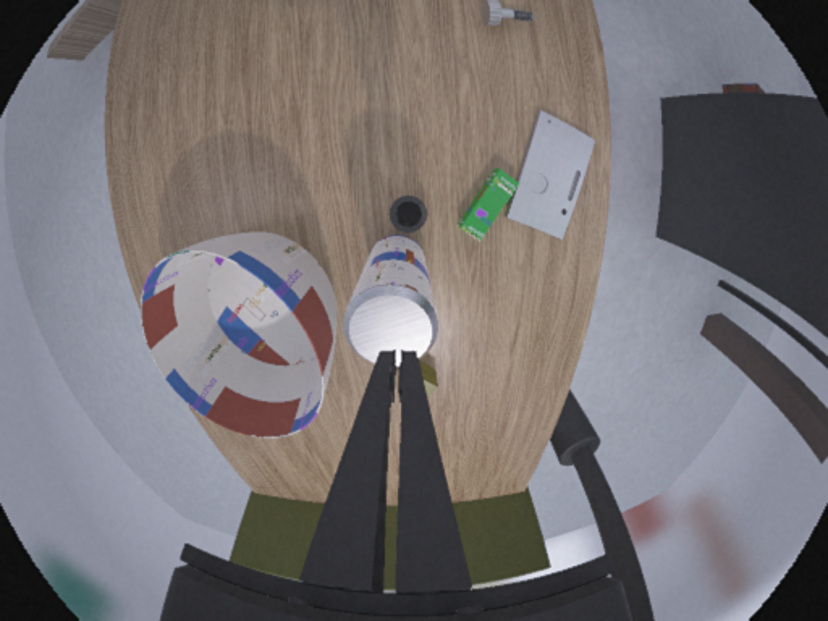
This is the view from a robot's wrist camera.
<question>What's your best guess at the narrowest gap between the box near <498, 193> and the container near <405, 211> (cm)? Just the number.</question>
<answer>3.0</answer>
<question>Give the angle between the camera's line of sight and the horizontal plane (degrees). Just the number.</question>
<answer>63</answer>
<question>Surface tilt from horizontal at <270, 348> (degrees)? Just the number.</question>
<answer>0</answer>
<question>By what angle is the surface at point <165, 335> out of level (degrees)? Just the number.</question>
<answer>87</answer>
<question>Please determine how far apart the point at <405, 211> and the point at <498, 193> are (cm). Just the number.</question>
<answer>8.6</answer>
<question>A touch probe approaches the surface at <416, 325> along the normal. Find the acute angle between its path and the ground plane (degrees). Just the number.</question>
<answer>90</answer>
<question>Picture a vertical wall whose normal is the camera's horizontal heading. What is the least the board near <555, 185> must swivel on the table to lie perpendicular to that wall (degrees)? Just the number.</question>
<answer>18</answer>
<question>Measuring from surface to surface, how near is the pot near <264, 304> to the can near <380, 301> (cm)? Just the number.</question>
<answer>3.4</answer>
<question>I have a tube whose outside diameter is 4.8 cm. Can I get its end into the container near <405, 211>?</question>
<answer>Nope</answer>
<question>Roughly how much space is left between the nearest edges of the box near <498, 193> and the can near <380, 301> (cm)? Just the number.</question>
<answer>4.0</answer>
